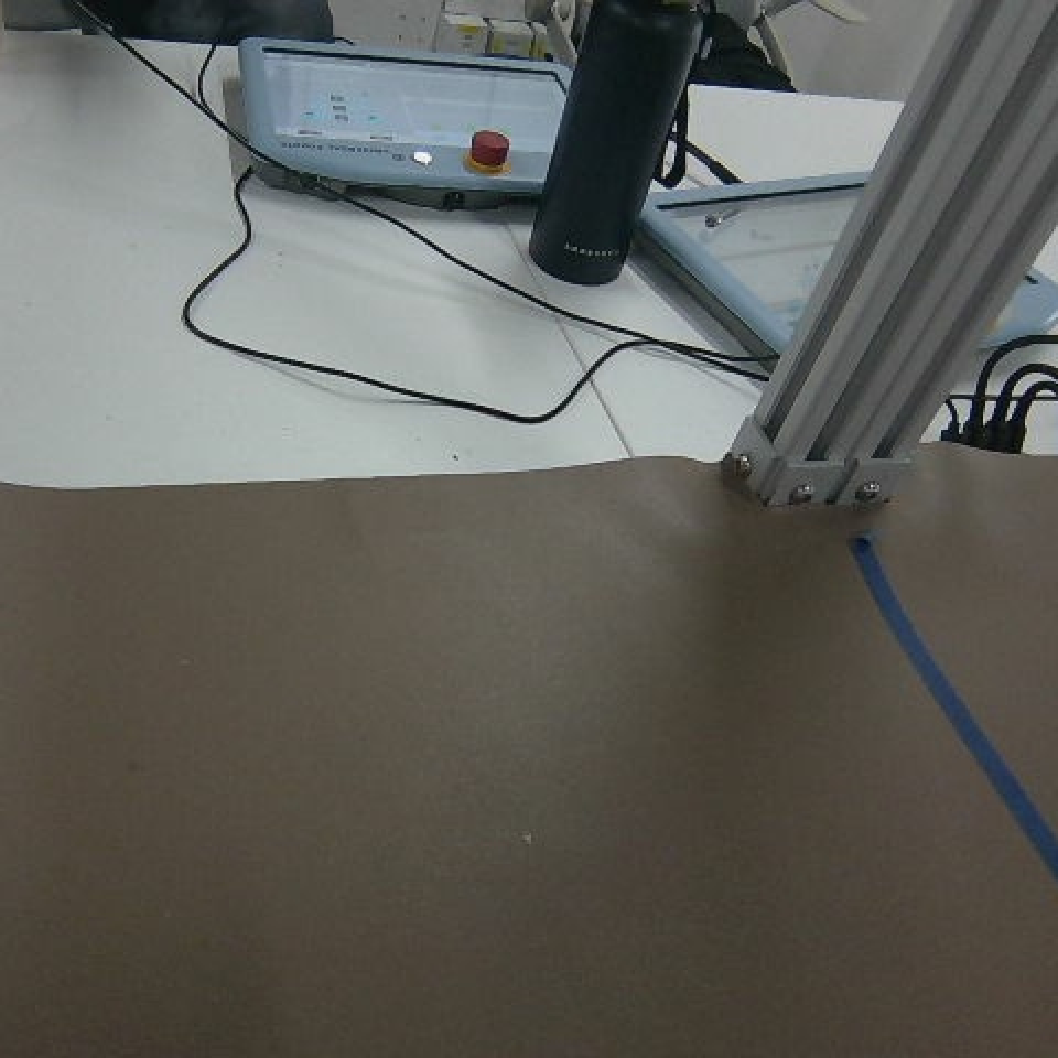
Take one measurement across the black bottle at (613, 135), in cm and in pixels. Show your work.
Real span ≈ 6.8 cm
Edge pixels: (563, 119), (662, 152)
Span in pixels = sqrt((662 - 563)^2 + (152 - 119)^2) = 104 px
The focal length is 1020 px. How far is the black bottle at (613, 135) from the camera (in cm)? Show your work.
Distance = focal length * real span / span in pixels = 1020 * 6.8 / 104 = 66.7 cm
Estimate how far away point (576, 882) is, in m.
0.292
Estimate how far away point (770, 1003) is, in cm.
27.7
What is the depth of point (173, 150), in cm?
77.5
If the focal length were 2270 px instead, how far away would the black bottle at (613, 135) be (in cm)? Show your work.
Distance = focal length * real span / span in pixels = 2270 * 6.8 / 104 = 148.4 cm
